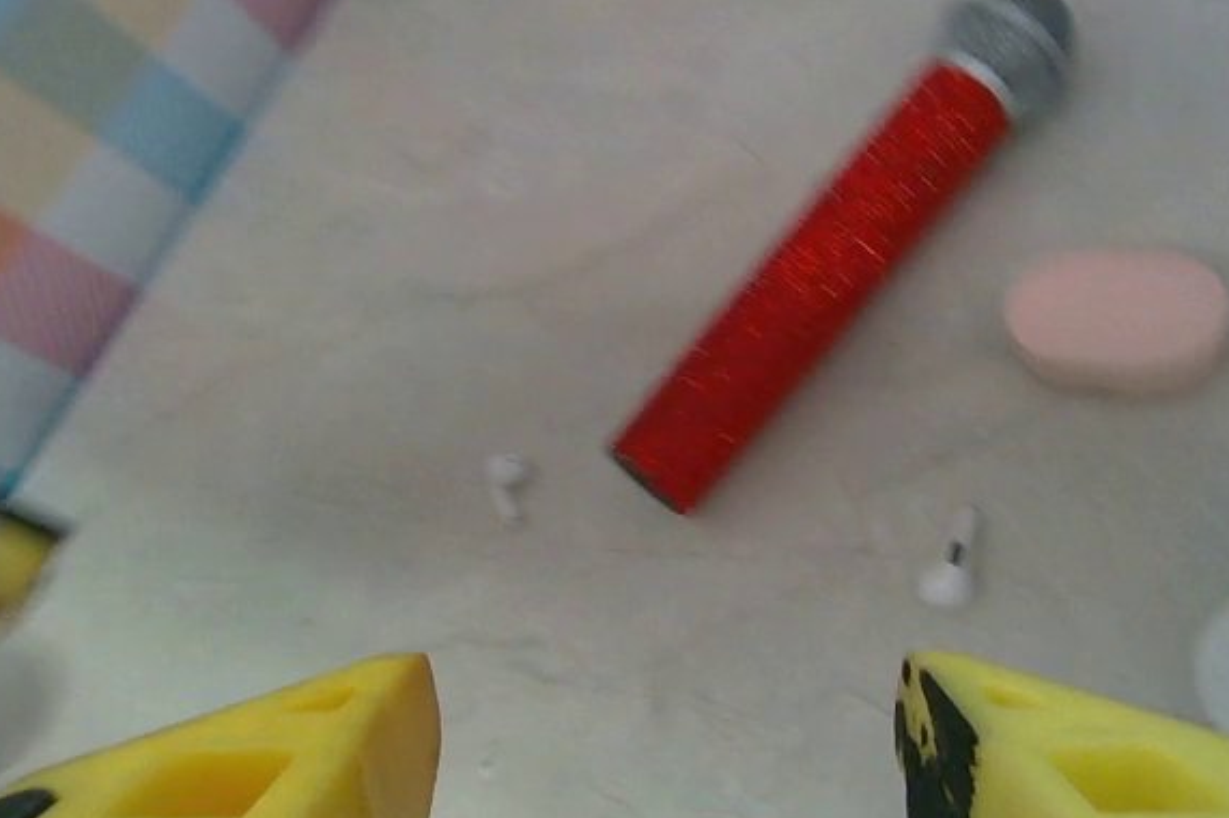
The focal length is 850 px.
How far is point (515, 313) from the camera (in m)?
0.42
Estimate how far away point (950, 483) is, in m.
0.27
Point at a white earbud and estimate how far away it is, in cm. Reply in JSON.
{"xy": [511, 472], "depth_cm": 36.4}
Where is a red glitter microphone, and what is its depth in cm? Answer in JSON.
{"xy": [997, 69], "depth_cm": 29.2}
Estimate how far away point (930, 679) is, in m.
0.08
